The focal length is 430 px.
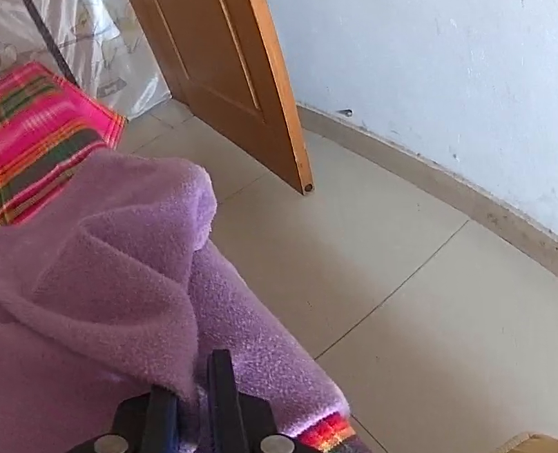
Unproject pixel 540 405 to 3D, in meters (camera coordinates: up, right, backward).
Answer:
(-0.338, 0.546, -0.680)

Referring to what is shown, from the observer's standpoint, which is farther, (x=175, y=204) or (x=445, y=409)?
(x=445, y=409)

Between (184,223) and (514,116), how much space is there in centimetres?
85.7

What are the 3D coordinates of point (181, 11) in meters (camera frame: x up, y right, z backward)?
(0.683, -0.278, -1.188)

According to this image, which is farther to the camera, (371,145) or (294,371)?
(371,145)

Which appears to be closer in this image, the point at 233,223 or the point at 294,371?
the point at 294,371

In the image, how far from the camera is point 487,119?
84.0 cm

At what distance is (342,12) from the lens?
997 mm

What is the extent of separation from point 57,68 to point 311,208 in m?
1.227

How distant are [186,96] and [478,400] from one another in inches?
59.60

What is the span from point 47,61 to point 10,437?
70.74 inches

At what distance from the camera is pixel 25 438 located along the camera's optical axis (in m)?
0.102

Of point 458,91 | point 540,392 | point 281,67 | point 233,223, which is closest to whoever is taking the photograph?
point 540,392

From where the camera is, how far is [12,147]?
1.010 ft

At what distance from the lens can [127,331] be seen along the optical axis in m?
0.112

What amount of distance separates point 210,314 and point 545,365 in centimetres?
88.5

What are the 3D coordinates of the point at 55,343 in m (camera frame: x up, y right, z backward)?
(-0.037, -0.070, -0.118)

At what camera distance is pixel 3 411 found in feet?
0.351

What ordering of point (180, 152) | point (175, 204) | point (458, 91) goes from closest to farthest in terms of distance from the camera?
1. point (175, 204)
2. point (458, 91)
3. point (180, 152)

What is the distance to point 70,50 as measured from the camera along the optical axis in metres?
1.526

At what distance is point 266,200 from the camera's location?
4.112 ft

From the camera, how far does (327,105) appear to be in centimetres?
133.0

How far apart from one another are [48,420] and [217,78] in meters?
1.308
